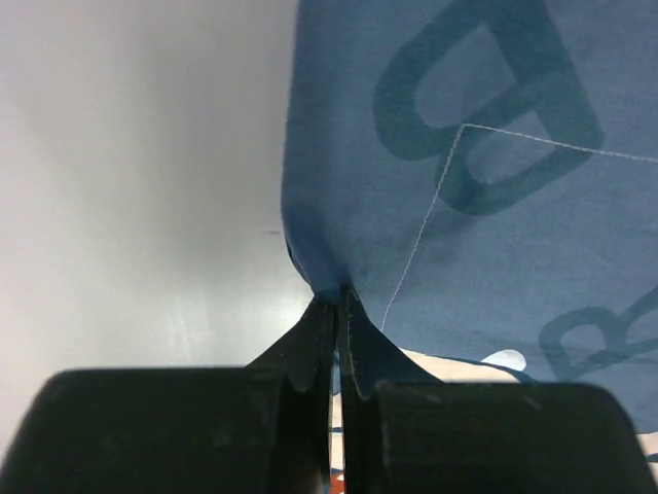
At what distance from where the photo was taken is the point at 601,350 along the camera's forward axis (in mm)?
166

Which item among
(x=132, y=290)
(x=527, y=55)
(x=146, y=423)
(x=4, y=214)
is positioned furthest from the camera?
(x=132, y=290)

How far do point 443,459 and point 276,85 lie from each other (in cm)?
9.2

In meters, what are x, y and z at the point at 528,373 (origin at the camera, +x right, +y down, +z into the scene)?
(0.086, 0.055, 0.176)

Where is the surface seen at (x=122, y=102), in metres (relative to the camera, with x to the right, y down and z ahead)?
(-0.054, -0.037, 0.102)

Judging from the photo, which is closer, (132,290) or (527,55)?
(527,55)

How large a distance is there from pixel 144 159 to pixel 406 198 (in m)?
0.077

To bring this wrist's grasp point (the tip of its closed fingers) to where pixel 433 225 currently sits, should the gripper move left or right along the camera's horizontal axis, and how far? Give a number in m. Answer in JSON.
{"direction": "right", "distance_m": 0.031}

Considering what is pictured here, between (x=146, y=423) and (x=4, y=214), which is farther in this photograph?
(x=4, y=214)

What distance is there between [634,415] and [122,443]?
0.237 metres

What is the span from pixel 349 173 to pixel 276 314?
65 millimetres

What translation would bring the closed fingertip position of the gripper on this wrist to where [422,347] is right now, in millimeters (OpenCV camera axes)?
(35, 21, 13)

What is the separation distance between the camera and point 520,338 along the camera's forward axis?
16.1 centimetres

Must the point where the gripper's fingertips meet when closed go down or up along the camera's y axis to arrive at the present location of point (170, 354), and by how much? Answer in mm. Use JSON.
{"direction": "down", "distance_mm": 27}

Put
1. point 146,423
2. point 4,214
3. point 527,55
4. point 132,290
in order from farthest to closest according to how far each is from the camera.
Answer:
point 132,290, point 4,214, point 527,55, point 146,423

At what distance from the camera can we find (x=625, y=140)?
110 mm

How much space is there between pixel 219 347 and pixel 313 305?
2.48 inches

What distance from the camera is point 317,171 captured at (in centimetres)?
11.6

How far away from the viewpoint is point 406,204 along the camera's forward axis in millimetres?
125

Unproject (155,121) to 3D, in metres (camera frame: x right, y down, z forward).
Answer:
(-0.047, -0.033, 0.105)

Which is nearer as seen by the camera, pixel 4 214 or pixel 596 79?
pixel 596 79

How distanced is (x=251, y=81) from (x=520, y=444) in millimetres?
95

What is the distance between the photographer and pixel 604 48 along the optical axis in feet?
0.316

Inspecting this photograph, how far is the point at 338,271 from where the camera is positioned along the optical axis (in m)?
0.139

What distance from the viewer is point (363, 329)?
102 mm

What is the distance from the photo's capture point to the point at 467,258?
5.35 inches

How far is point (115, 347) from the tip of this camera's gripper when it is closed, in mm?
100
